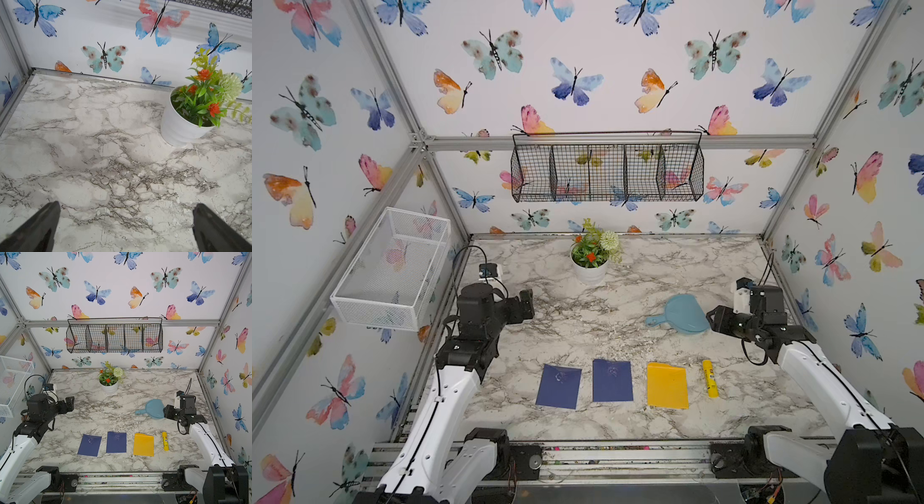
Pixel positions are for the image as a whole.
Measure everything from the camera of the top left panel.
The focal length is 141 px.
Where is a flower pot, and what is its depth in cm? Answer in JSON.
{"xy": [182, 126], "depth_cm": 31.7}
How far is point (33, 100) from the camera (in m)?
0.419
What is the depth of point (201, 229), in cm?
8.6
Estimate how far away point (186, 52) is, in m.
0.468
